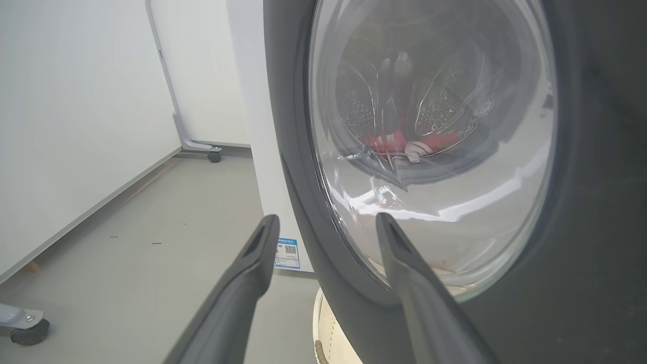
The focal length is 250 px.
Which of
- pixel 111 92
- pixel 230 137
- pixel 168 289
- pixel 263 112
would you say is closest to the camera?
pixel 263 112

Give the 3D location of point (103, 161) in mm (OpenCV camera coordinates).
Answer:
(-733, -52, 795)

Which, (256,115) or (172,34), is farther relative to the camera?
(172,34)

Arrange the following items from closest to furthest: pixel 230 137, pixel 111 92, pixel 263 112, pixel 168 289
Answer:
pixel 263 112 < pixel 168 289 < pixel 111 92 < pixel 230 137

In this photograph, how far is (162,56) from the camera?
965 mm

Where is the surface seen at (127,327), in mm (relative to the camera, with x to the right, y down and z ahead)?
(-404, 311, 486)

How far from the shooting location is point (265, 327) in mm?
490

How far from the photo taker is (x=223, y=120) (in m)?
1.06

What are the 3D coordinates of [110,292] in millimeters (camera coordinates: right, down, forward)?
(-500, 272, 555)

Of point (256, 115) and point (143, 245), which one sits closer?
point (256, 115)

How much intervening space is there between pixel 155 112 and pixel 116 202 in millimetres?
385

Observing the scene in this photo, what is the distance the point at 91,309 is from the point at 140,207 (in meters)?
0.39

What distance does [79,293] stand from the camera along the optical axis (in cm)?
55.1

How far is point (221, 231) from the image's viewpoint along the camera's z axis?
28.73 inches

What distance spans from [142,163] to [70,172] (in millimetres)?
259

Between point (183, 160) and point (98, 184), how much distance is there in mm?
365

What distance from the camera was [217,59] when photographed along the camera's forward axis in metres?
0.93

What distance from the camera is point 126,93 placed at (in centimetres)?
84.9

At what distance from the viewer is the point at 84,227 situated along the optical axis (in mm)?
759

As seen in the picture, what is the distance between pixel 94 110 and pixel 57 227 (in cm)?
36.5

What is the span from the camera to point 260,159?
1.392 ft

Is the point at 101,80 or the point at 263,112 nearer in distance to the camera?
the point at 263,112

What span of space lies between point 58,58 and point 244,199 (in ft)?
2.15
